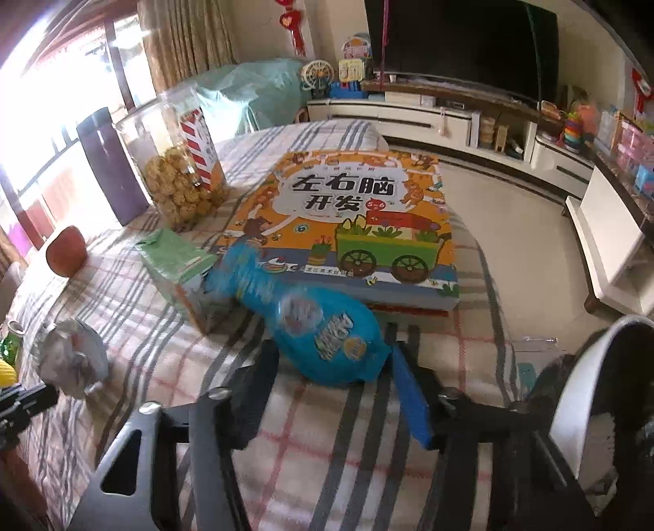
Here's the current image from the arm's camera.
[request] Do you think the blue snack bag at pixel x=323, y=330 or the green carton at pixel x=179, y=262 is closer to the camera?
[reply] the blue snack bag
[request] the depth at the picture book at pixel x=360, y=220?
[reply] 0.161 m
[request] how far away is the spot at pixel x=312, y=162 from the picture book at pixel x=360, y=220
[reply] 0.104 m
